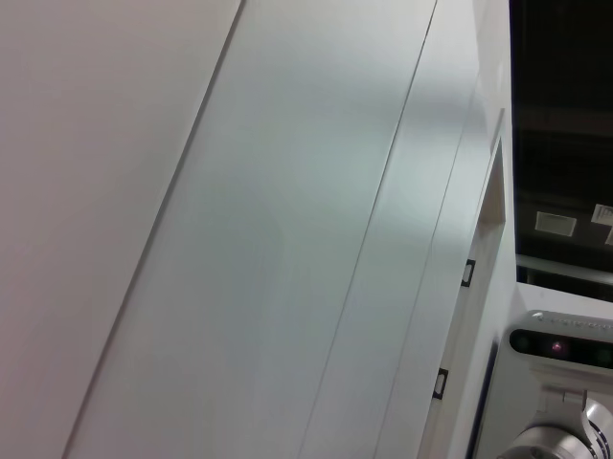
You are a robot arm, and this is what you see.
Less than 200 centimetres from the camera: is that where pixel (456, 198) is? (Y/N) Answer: Y.
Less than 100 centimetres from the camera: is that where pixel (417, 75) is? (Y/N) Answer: Y.
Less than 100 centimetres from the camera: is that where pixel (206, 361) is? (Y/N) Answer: Y.
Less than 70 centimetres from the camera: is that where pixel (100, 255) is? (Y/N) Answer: Y.
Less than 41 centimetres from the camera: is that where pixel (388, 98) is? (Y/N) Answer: N.
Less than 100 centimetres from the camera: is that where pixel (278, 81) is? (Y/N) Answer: Y.
